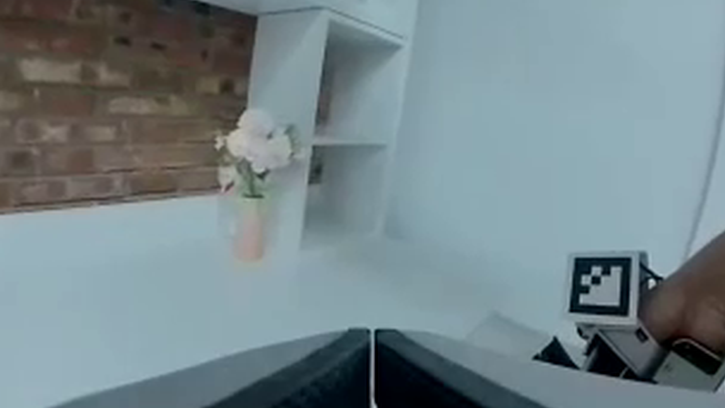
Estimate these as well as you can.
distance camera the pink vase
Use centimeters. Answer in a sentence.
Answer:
The pink vase appears at a camera distance of 67.5 cm.
